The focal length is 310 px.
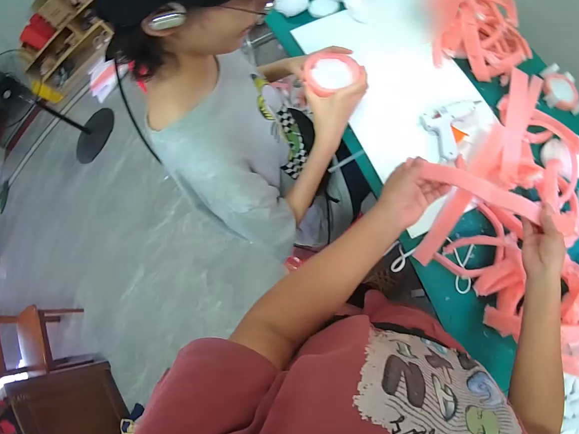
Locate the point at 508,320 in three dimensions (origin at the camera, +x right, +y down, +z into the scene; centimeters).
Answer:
(37.5, 17.3, 40.8)

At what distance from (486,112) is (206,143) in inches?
21.99

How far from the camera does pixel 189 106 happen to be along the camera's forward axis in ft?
1.18

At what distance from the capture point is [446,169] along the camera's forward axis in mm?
406

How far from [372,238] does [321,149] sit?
0.647 ft

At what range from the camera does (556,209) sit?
0.38m

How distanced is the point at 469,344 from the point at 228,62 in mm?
643

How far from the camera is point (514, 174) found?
1.406 feet

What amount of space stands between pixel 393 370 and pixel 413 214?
0.24 meters

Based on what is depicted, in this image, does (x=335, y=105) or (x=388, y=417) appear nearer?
(x=388, y=417)

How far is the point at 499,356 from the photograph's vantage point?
16.98 inches

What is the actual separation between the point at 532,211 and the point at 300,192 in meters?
0.38

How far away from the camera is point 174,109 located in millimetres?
356

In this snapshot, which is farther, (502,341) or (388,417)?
(502,341)

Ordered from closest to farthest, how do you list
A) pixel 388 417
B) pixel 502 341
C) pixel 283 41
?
pixel 388 417
pixel 502 341
pixel 283 41

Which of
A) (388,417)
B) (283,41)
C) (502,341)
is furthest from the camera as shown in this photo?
(283,41)

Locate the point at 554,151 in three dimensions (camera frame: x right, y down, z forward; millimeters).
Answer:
(535, -156, 449)

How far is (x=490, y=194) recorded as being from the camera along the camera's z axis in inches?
14.70

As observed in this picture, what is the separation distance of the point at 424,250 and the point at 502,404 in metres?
0.34

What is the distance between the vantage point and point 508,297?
426 mm

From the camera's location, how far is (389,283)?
1167 mm

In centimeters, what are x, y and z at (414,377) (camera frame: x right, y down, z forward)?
(9.5, 12.4, 20.1)
